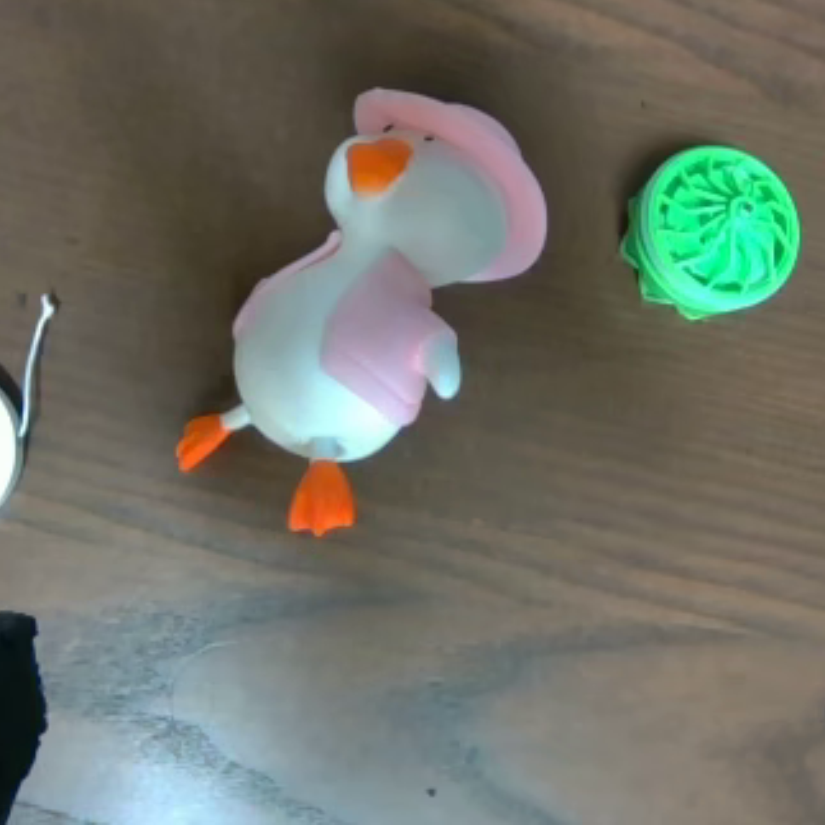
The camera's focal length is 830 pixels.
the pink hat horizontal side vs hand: Left.
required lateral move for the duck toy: Left.
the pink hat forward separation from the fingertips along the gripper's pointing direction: 161 mm.
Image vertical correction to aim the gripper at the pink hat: Up.
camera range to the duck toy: 206 mm.
